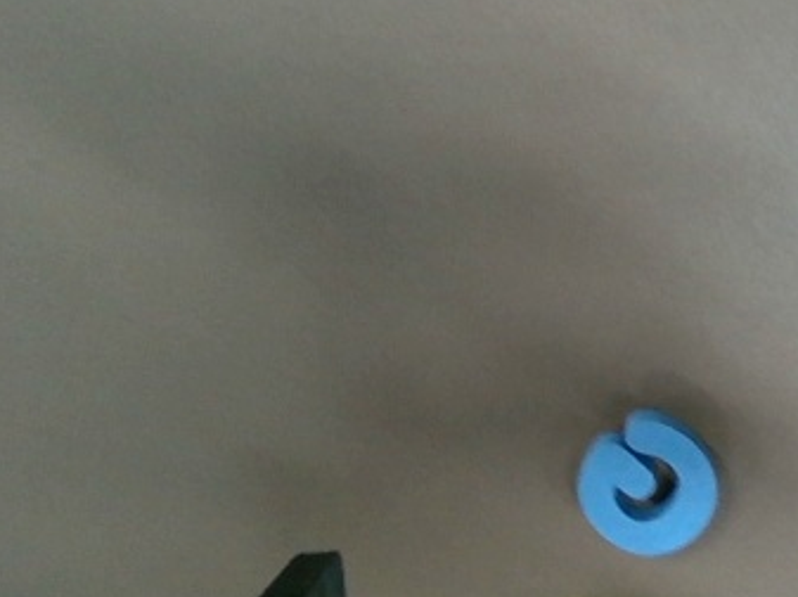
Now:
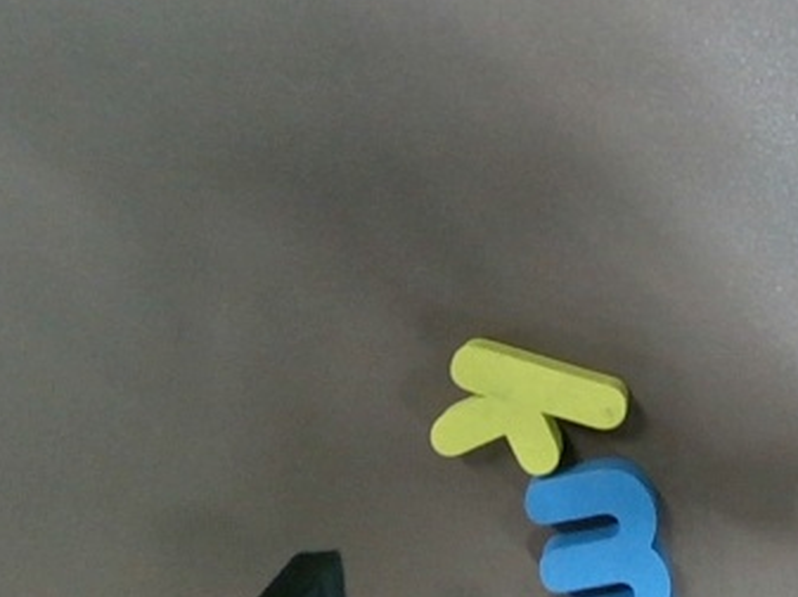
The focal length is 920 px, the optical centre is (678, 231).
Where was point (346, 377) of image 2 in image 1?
out of view
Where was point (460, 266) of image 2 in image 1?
[543, 559]
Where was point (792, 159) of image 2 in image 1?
[778, 429]
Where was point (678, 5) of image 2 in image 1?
[665, 332]
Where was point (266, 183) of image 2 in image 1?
[383, 527]
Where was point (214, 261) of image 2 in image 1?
[356, 592]
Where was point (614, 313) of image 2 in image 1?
[667, 572]
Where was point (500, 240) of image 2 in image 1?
[569, 534]
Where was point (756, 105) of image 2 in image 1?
[741, 394]
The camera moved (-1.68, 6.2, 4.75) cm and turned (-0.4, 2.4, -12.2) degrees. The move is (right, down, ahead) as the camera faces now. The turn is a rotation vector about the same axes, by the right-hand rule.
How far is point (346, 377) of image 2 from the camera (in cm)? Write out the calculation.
Same point in image 1: out of view, so can't triangulate
Estimated depth ≈ 17.5 cm
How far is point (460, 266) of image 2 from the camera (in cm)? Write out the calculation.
Same point in image 1: (543, 559)
Lens distortion: small
With the camera's turn undone = (543, 559) rotated by (0.4, -2.4, 12.2) degrees = (438, 514)
Shift in y = 514 - 266 = 248 px
Pixels from centre = 514 - 231 = 283 px
Depth = (focal length * move down - pixels from centre * move ahead) / shift = (920 * 6.2 - 283 * 4.75) / 248 = (5704 - 1344.25) / 248 = 4359.75 / 248 = 17.6 cm
